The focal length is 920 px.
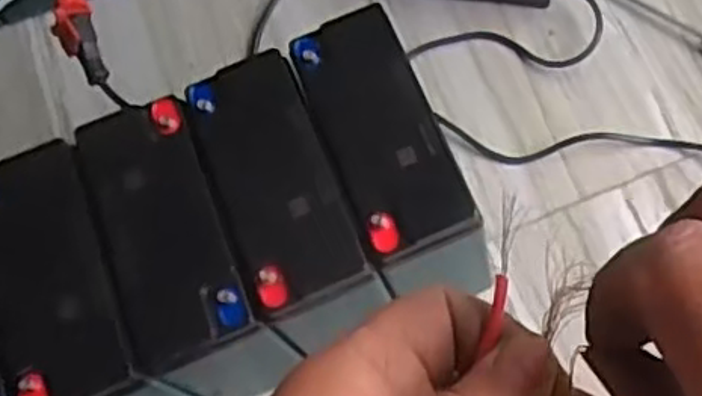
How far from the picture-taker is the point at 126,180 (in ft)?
2.083

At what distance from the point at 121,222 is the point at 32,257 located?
6.0 centimetres

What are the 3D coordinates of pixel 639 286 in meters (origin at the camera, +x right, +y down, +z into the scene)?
(0.059, 0.018, 0.181)

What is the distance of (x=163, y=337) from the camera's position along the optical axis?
1.925ft

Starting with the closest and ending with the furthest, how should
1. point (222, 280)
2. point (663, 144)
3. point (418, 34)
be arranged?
1. point (222, 280)
2. point (663, 144)
3. point (418, 34)

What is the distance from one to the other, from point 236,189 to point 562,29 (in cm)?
35.1

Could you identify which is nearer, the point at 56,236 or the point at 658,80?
the point at 56,236

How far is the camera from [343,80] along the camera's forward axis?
62.6 centimetres

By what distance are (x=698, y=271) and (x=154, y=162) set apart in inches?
19.96

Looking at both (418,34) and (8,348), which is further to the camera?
(418,34)

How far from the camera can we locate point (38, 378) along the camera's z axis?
601 mm

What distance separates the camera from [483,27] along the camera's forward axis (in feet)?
2.670

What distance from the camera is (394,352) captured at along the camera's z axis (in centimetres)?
22.7

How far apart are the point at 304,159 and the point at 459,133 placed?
224 mm

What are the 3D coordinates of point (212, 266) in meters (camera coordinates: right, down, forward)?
(-0.085, 0.043, 0.596)

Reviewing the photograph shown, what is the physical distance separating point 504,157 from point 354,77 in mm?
204

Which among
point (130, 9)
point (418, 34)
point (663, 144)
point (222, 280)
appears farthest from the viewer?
point (130, 9)

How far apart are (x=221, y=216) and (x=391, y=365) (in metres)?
0.395

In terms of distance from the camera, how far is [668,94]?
0.761 meters

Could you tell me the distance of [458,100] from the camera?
80.1 cm

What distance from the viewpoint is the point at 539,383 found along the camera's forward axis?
221 millimetres

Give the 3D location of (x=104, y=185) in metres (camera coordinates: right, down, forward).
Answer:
(-0.159, -0.009, 0.633)

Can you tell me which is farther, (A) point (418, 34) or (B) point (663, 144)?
(A) point (418, 34)
